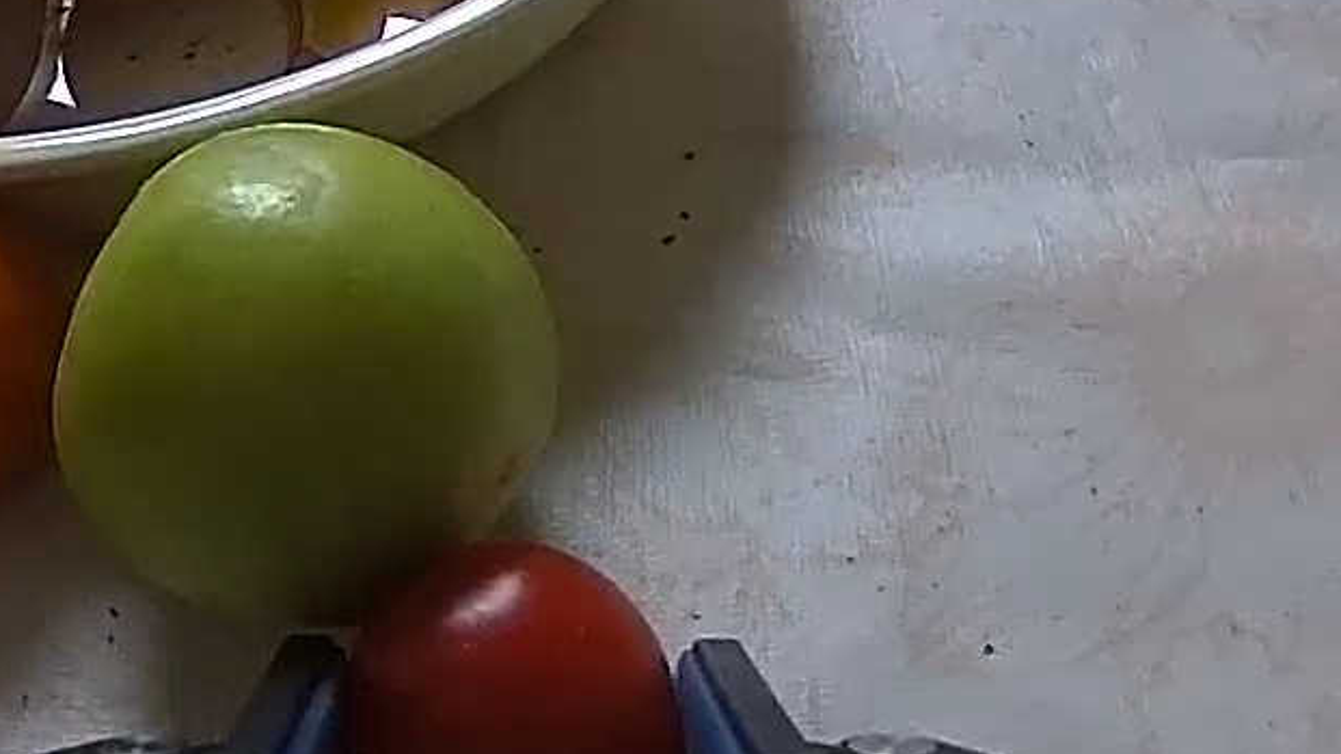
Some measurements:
Q: If the green apple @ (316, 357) were pushed directly away from the centre of the photo, which way would it move in the image, right or left?
A: left
Q: Is the green apple less or more of a hazard to an arm working on the left side of the view than to one on the right?
A: more
